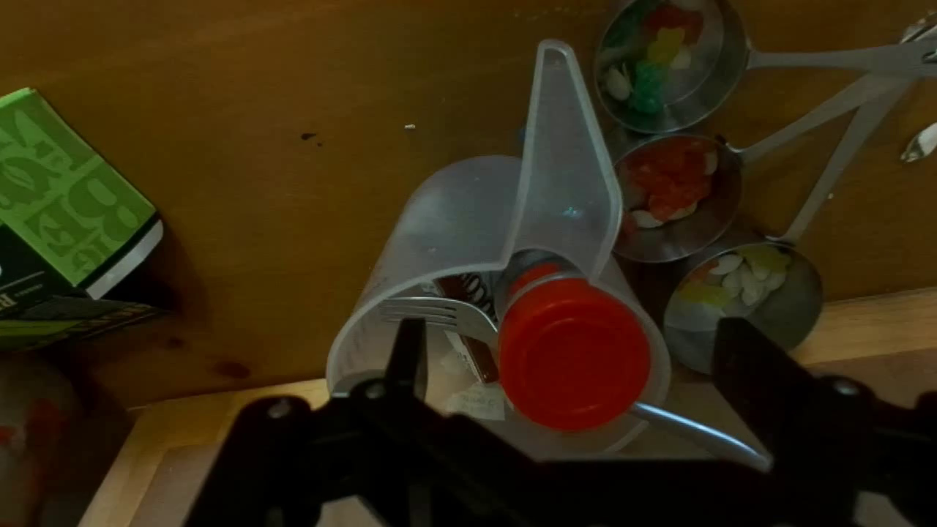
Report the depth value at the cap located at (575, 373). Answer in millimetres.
185 millimetres
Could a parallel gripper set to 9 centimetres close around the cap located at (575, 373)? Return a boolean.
true
